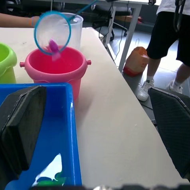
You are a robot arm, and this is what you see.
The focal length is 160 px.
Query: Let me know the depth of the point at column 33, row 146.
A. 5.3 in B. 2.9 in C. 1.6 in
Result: B. 2.9 in
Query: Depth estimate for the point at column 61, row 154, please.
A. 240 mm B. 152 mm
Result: A. 240 mm
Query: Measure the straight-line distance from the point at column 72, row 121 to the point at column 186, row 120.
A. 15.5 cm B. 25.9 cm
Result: A. 15.5 cm
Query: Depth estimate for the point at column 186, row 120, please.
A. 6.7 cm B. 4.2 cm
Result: A. 6.7 cm
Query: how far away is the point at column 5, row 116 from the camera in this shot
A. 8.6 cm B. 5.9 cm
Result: B. 5.9 cm
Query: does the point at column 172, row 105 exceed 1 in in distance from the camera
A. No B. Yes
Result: B. Yes
